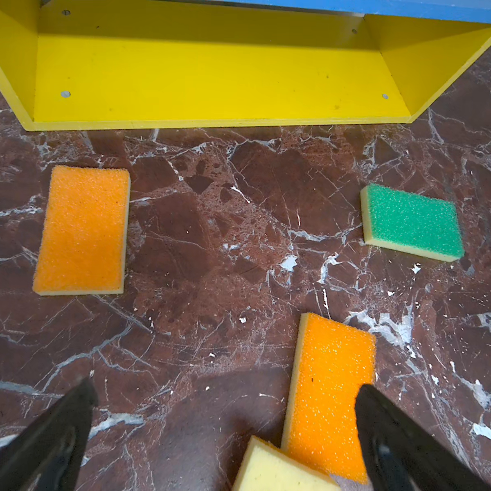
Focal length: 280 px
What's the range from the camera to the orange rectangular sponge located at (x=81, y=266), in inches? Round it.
9 inches
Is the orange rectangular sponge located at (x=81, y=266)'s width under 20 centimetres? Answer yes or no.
Yes
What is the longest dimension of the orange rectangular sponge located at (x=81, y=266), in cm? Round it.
12 centimetres
